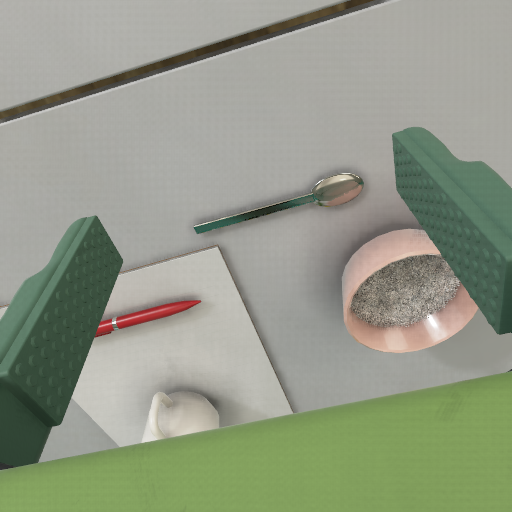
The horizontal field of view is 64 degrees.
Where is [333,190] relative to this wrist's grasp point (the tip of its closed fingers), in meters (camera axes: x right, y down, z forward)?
(0.059, -0.028, 0.145)

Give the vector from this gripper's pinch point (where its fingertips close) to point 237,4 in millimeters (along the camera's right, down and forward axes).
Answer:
(-7, -122, 82)

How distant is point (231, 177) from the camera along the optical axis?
28.7 cm

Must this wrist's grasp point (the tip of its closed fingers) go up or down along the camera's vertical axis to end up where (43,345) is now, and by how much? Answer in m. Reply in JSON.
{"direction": "down", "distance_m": 0.042}

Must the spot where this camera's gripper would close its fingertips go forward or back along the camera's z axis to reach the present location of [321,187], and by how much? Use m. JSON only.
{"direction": "forward", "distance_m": 0.144}

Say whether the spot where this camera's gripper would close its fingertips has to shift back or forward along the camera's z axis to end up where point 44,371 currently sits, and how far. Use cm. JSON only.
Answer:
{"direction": "back", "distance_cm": 4.5}

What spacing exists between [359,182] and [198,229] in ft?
0.402

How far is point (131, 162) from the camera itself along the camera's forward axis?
0.913 feet

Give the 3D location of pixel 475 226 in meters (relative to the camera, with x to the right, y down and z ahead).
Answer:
(0.046, -0.006, 0.086)

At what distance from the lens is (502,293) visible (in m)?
0.081

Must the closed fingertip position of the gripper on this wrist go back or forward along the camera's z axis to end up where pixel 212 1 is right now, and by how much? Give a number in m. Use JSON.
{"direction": "forward", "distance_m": 0.080}

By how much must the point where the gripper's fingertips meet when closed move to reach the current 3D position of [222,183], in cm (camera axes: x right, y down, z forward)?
(-2.0, -3.3, 14.5)

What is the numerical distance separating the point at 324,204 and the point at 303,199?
0.016 meters

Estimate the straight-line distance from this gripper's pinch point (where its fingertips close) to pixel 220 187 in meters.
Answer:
0.151

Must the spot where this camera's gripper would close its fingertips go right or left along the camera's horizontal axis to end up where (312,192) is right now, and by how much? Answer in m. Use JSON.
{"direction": "right", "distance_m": 0.044}

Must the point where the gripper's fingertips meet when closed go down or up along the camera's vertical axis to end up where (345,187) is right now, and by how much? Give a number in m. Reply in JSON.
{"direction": "up", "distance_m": 0.030}

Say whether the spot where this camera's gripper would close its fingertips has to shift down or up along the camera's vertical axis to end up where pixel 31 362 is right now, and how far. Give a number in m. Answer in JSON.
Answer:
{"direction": "down", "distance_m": 0.044}

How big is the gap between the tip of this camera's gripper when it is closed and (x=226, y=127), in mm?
139

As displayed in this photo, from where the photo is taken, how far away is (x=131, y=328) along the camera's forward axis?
36.5 centimetres
